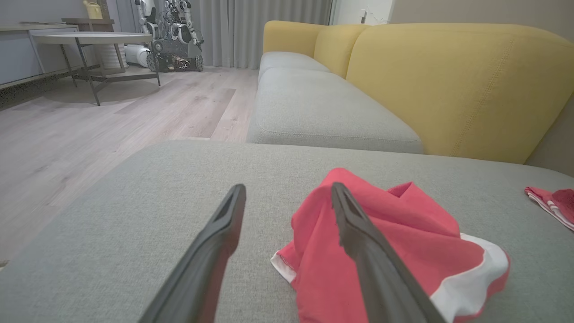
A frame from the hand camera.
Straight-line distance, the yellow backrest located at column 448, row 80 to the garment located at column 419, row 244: 71 cm.
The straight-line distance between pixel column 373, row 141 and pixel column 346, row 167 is 31 cm.
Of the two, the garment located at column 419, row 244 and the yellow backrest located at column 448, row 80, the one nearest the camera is the garment.
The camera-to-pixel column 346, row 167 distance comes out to 40 cm.
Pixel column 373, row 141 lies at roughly 65 cm from the camera.
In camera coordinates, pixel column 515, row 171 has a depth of 47 cm.
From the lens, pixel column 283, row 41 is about 257 cm away.
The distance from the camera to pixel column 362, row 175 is 38 cm.
